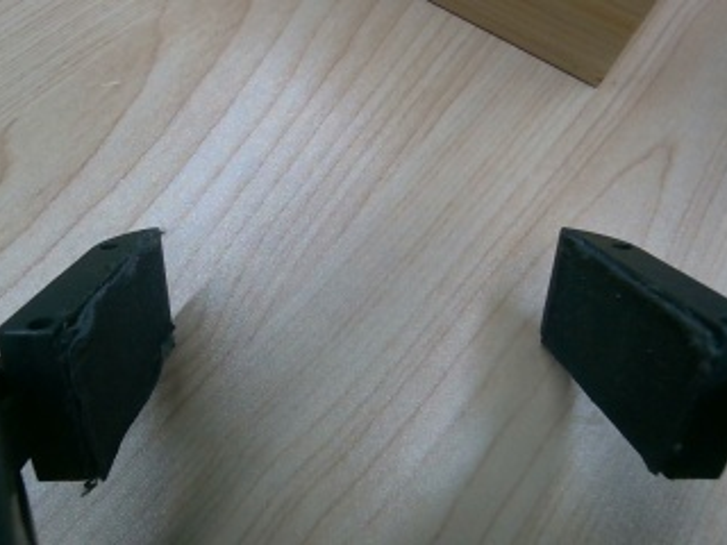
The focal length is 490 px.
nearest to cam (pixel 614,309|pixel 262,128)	pixel 614,309
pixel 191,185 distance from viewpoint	11.3 cm
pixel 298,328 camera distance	10.1 cm
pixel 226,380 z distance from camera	9.5 cm
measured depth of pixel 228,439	9.1 cm
